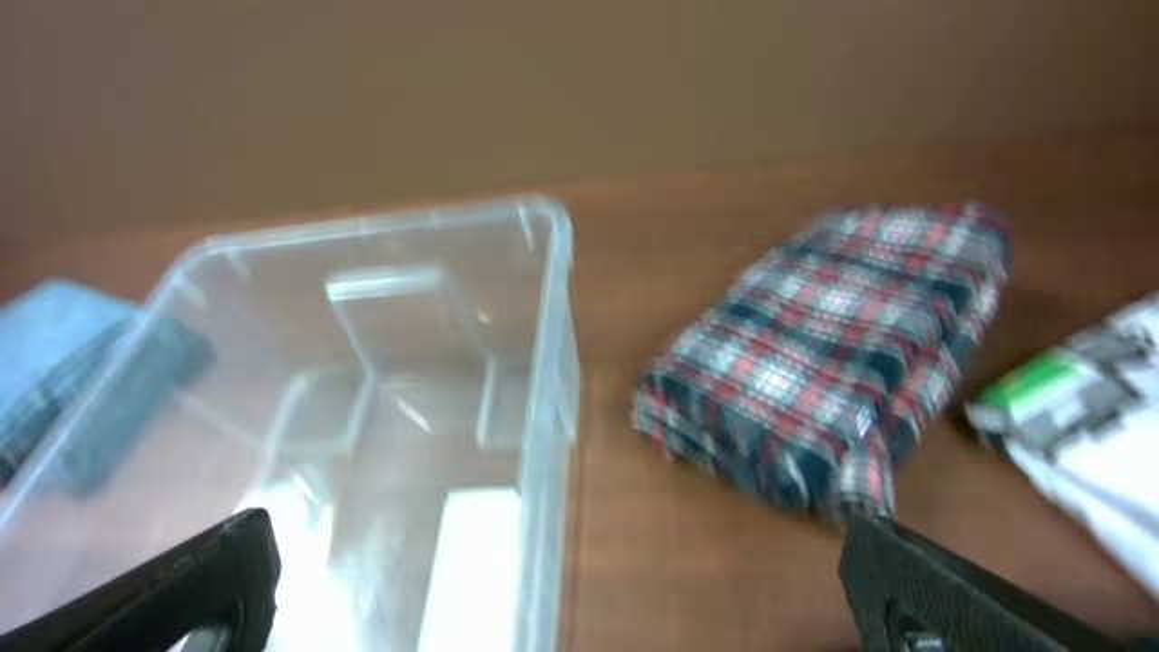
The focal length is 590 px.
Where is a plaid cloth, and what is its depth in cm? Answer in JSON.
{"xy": [794, 390], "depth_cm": 32.3}
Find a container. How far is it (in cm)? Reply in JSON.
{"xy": [335, 386], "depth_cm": 47.2}
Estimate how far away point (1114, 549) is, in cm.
28.9
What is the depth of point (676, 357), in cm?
36.1
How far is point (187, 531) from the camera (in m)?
0.411
